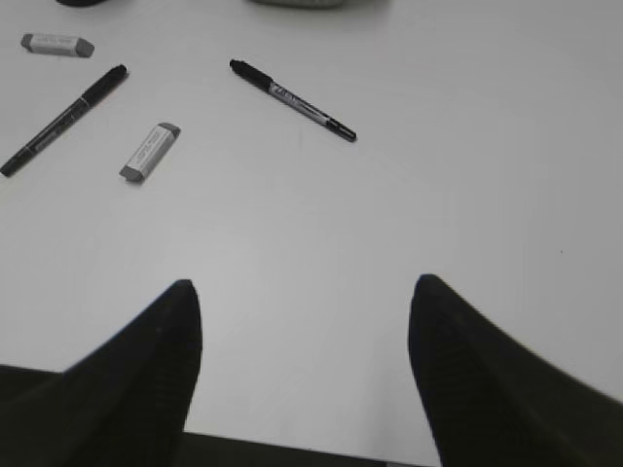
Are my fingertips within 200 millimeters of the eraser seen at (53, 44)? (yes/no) No
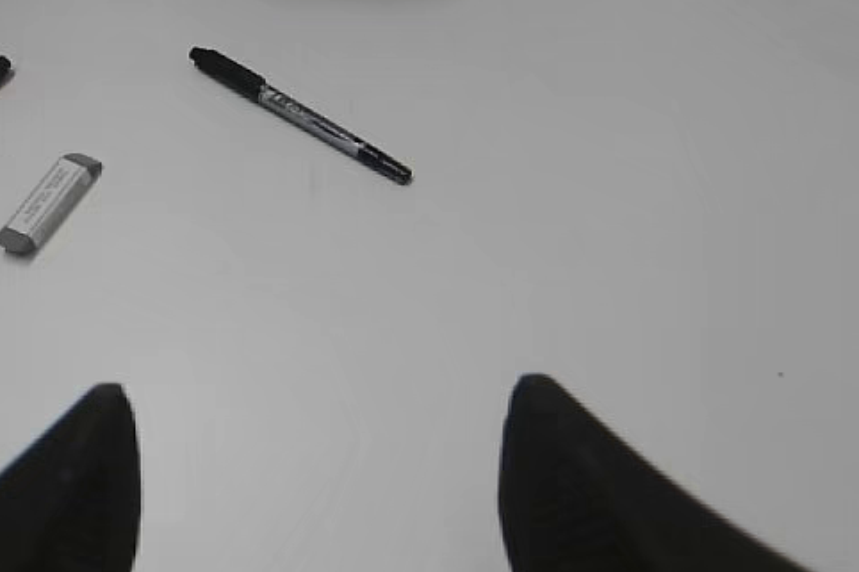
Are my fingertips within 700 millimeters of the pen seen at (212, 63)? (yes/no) Yes
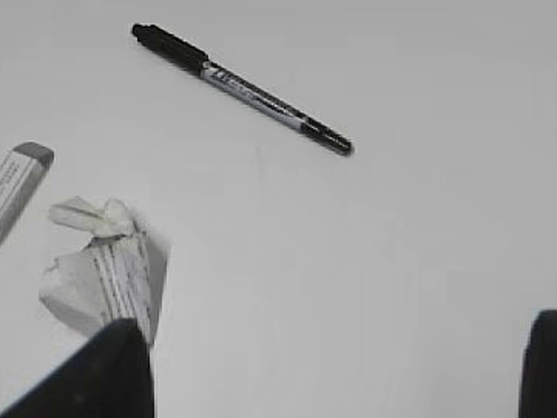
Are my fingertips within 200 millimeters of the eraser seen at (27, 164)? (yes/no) No
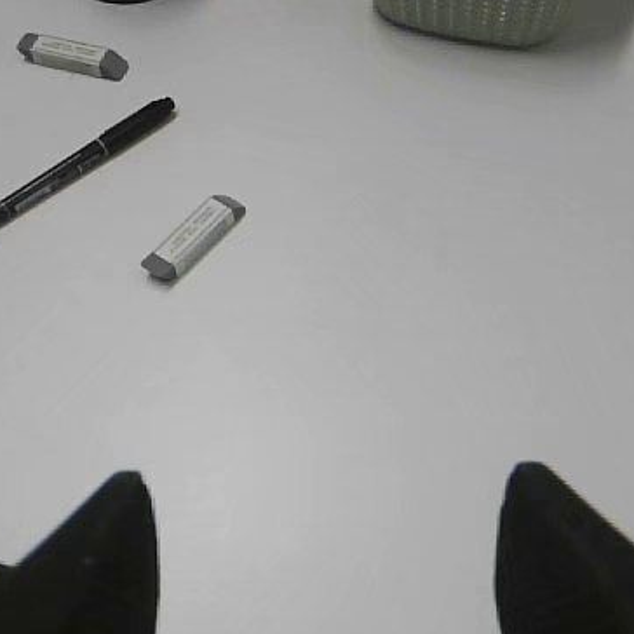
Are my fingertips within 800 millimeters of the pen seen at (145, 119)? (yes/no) Yes
